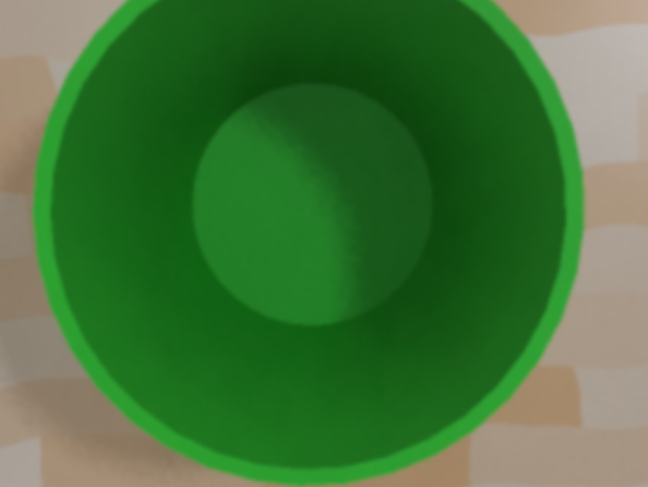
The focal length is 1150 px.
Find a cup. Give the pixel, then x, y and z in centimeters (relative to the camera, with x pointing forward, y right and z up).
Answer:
(308, 207), at (27.8, -0.4, 0.8)

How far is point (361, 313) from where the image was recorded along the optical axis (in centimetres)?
28.0

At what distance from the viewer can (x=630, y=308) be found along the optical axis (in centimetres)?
28.4

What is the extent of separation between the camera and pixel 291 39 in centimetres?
23.8

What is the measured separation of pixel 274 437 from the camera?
0.20 m
